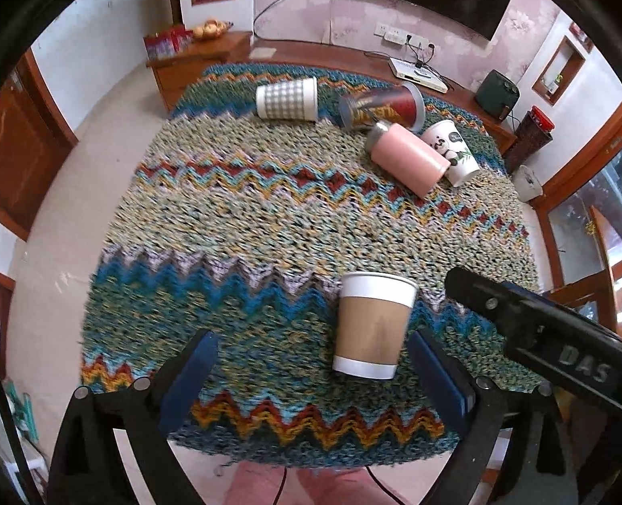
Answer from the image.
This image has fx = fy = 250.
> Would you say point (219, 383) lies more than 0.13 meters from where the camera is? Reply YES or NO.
YES
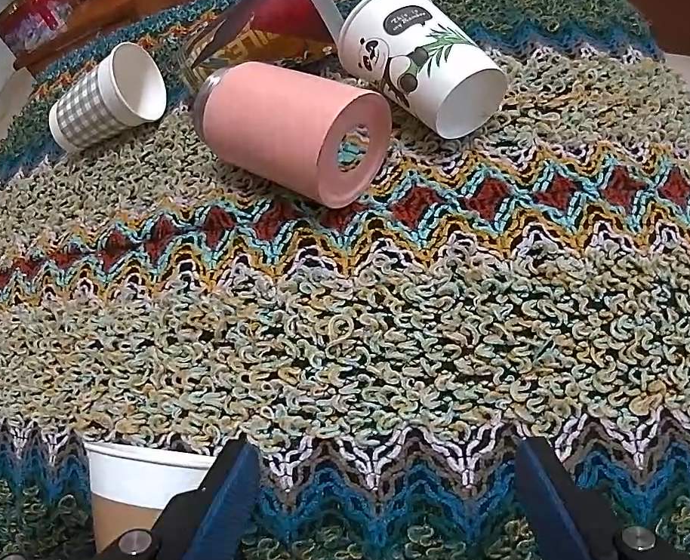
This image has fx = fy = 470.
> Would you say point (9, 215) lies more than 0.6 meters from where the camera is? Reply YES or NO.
NO
